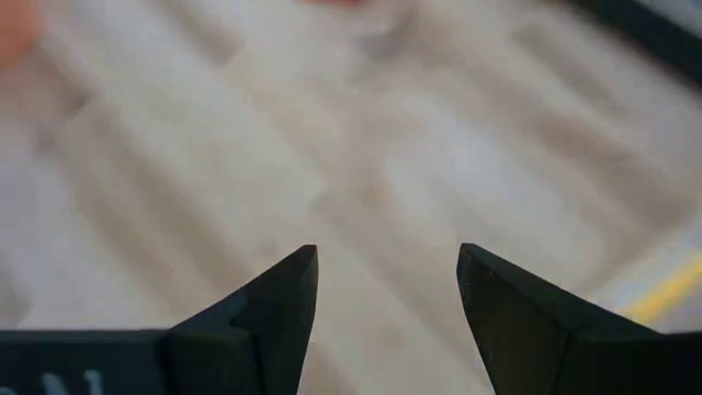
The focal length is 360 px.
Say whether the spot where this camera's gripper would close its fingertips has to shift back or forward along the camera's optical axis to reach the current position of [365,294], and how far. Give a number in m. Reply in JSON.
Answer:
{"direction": "forward", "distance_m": 0.156}

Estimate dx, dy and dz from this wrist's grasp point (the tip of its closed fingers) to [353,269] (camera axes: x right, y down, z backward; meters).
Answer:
(-0.010, 0.033, -0.160)

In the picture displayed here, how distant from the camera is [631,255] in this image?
23.6cm

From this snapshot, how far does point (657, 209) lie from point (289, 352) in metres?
0.275

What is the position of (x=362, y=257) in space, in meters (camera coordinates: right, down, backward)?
(0.007, 0.042, -0.270)

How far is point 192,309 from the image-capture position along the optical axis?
0.288 meters

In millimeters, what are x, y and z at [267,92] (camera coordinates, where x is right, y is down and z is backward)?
(-75, -95, -308)

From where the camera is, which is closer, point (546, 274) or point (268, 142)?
point (546, 274)

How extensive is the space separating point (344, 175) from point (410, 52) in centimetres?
11.5

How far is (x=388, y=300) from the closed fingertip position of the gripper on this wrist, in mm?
162

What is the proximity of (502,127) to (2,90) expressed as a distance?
1.603 feet

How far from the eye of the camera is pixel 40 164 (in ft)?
1.118

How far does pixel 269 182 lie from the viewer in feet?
0.964

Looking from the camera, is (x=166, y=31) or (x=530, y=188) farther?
(x=166, y=31)

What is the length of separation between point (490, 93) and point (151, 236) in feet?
0.997

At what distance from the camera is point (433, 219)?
0.868ft

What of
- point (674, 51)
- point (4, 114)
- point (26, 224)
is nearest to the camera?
point (674, 51)

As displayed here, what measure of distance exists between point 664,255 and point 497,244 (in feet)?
0.344

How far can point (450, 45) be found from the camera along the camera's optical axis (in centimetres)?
28.4

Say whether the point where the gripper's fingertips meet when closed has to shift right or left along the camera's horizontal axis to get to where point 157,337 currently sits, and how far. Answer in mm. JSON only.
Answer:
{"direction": "left", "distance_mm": 30}

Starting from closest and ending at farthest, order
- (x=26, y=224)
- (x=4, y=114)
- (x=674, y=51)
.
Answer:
(x=674, y=51)
(x=26, y=224)
(x=4, y=114)

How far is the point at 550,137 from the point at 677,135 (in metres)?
0.082

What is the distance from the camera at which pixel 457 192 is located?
0.265 m

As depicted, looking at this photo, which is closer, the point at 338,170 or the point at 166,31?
the point at 338,170

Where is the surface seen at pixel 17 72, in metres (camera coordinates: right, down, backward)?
(-0.348, -0.134, -0.365)

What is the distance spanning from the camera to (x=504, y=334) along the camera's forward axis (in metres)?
0.078

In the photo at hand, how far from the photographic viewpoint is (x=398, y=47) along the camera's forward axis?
29.2 centimetres
